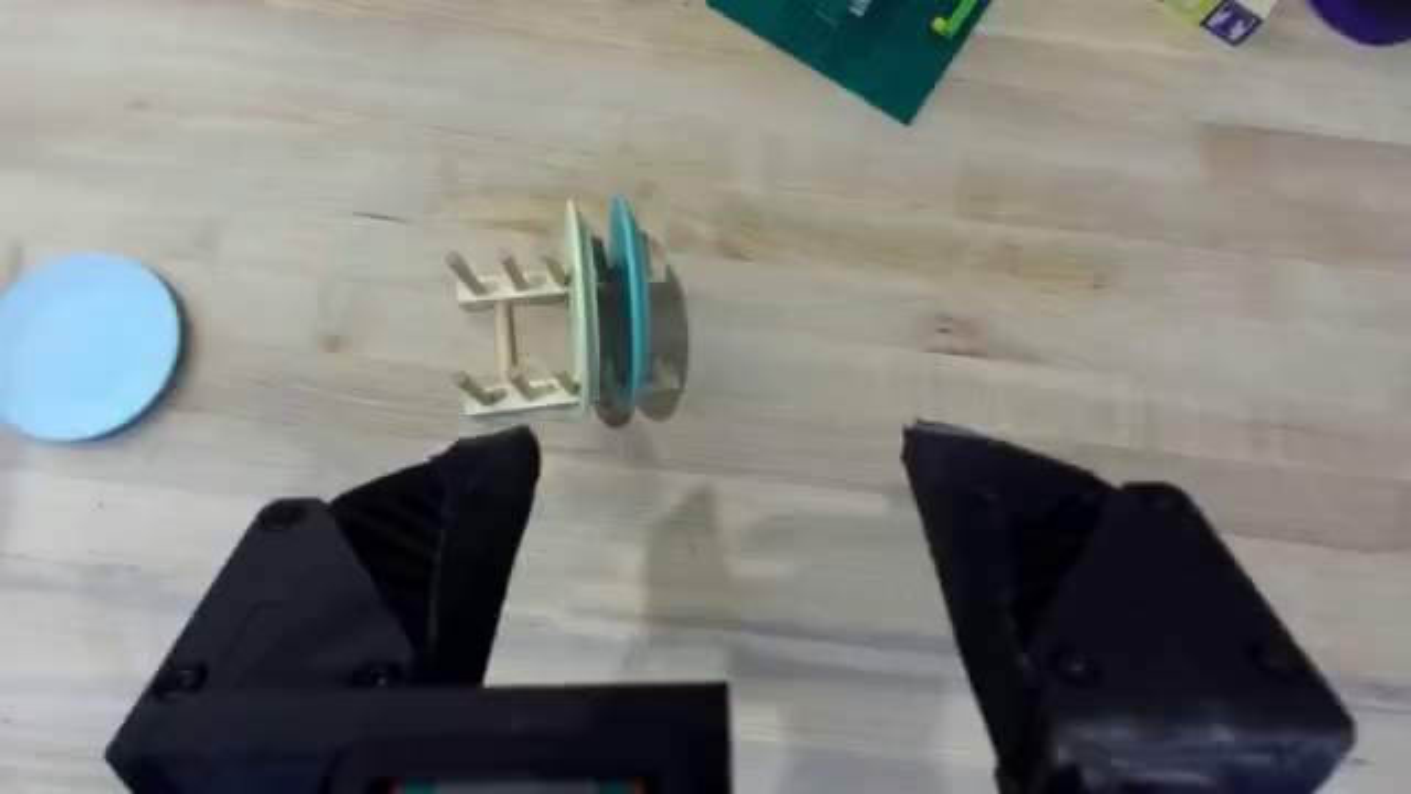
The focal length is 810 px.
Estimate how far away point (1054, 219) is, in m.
0.524
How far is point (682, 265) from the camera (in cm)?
50.9
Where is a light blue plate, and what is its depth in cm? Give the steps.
Position in the image: (91, 318)
Edges: (91, 252), (91, 437)
Apparent size = 437 - 252 = 185 px
Physical size ≈ 11.5 cm
Distance = focal length · physical size / apparent size = 810 · 11.5 / 185 = 50.4 cm
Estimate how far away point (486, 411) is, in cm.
47.2
